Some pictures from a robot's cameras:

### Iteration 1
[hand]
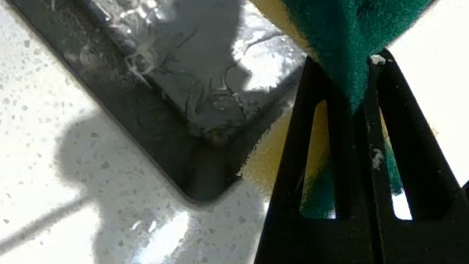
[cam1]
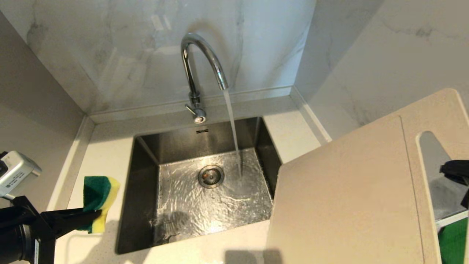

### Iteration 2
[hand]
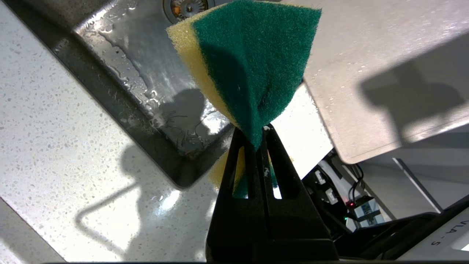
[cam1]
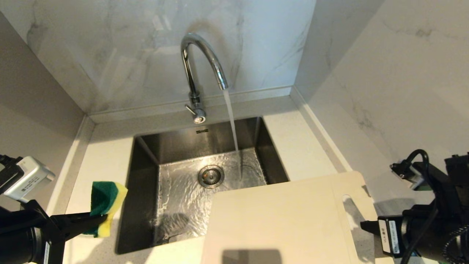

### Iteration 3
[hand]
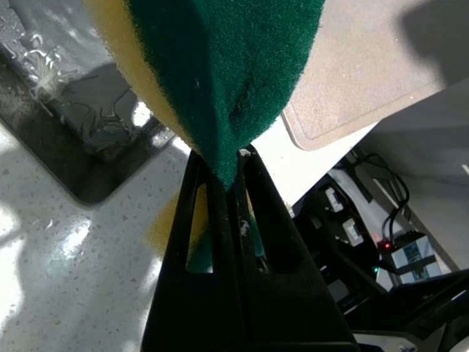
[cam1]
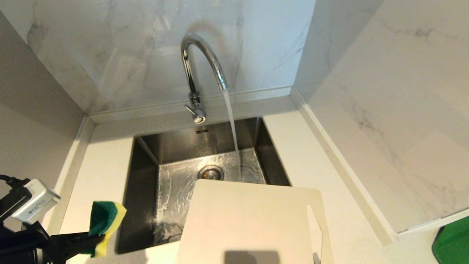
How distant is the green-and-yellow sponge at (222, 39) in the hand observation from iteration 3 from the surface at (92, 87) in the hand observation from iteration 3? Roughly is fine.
Approximately 0.45 m
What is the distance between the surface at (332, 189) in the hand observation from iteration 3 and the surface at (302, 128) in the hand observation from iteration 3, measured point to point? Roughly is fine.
Approximately 0.77 m
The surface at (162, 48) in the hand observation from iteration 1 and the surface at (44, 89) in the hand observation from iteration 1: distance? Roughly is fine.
Approximately 0.23 m
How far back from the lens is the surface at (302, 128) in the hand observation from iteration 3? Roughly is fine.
Approximately 0.32 m
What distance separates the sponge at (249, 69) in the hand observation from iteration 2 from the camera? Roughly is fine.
Approximately 0.09 m
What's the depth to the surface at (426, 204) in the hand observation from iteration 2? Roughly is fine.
Approximately 0.87 m
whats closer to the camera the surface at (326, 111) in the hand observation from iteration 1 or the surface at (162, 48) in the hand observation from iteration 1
The surface at (326, 111) in the hand observation from iteration 1
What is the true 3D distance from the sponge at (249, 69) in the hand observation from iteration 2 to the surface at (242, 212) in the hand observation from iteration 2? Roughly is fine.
Approximately 0.05 m
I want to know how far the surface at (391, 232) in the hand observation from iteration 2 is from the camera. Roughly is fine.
Approximately 0.51 m
